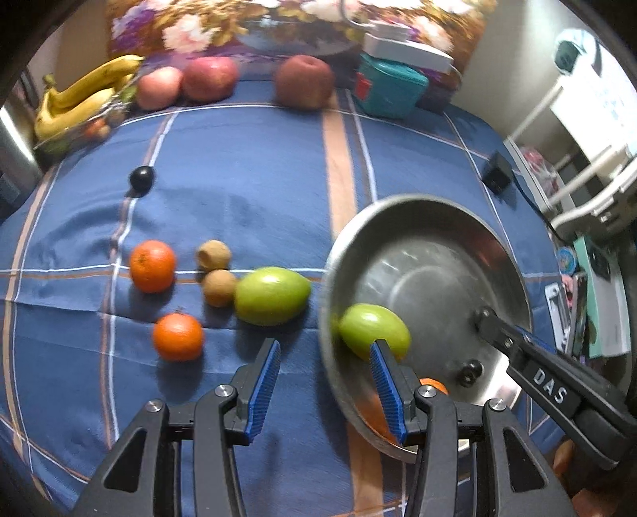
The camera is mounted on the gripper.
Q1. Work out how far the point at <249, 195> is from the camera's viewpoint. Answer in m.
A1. 0.200 meters or so.

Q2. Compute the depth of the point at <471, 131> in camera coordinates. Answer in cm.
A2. Around 35.0 centimeters.

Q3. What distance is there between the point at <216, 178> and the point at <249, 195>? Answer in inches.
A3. 1.6 inches

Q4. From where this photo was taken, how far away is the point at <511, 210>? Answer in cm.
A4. It's roughly 29.1 centimeters from the lens.

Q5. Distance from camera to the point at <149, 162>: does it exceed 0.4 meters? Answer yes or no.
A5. no

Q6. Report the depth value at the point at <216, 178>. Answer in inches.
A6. Approximately 7.9 inches.

